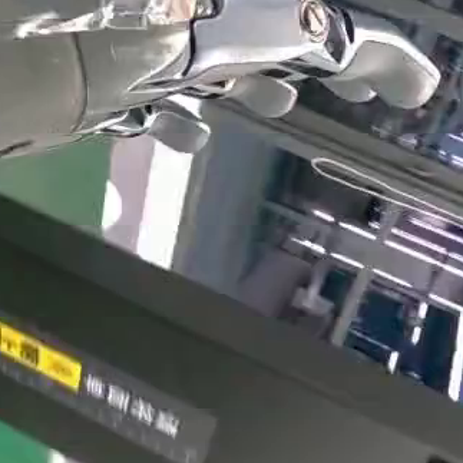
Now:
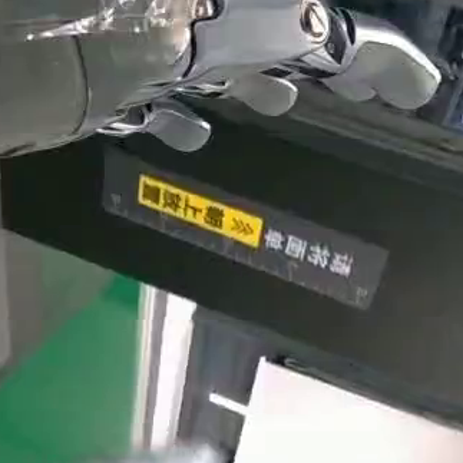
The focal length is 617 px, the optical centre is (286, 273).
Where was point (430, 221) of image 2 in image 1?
[261, 399]
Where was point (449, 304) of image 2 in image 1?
out of view
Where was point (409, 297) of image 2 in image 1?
out of view
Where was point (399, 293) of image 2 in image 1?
out of view
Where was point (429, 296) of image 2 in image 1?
out of view
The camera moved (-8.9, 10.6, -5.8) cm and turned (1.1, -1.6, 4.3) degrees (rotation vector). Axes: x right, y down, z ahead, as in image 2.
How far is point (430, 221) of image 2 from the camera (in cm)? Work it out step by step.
In image 1: (261, 399)
Lens distortion: small
Without the rotation = (261, 399) rotated by (-1.1, 1.6, -4.3) degrees = (288, 412)
Disparity in y = 412 - 221 = 191 px
Pixels from centre = 412 - 273 = 139 px
Depth = (focal length · move down - pixels from centre · move ahead) / disparity = (617 · 10.6 - 139 · (-5.8)) / 191 = (6540.2 - (-806.2)) / 191 = 7346.4 / 191 = 38.5 cm
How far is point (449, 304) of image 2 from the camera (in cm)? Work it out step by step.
In image 1: out of view, so can't triangulate
Estimated depth ≈ 40.5 cm
